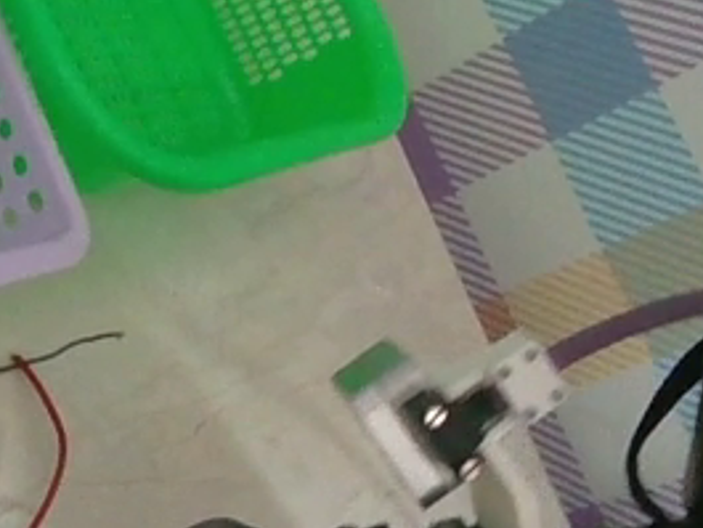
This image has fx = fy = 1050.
| more distant of the point at (218, 221) / the point at (500, 325) | The point at (500, 325) |
| additional distance the point at (457, 91) beyond the point at (115, 516) | 0.387 m |
| depth at the point at (293, 399) | 0.554 m |
| the point at (500, 325) ↔ the point at (293, 399) distance | 0.314 m |
| distance camera to the point at (680, 94) | 0.736 m |
| 3D distance between the point at (115, 516) and the point at (218, 221) | 0.184 m |
| measured depth of the point at (245, 370) | 0.533 m |
